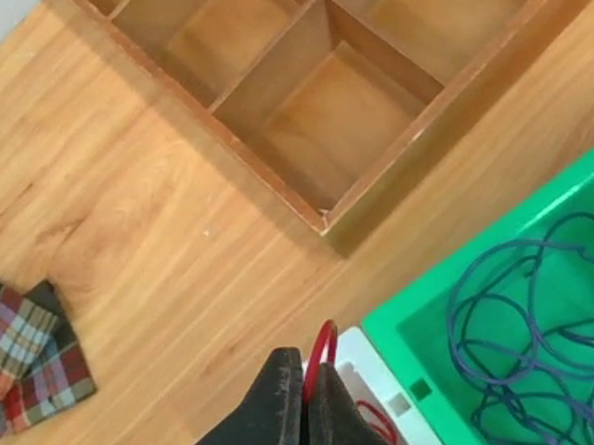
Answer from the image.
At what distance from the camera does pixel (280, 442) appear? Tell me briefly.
From the viewpoint of this photo, pixel (280, 442) is 9.4 centimetres away.
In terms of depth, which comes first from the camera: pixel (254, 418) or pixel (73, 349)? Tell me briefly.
Of pixel (254, 418) and pixel (73, 349), the camera is closer to pixel (254, 418).
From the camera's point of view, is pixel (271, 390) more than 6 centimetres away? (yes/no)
yes
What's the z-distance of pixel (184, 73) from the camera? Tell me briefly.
Pixel (184, 73) has a depth from the camera of 41.3 centimetres.
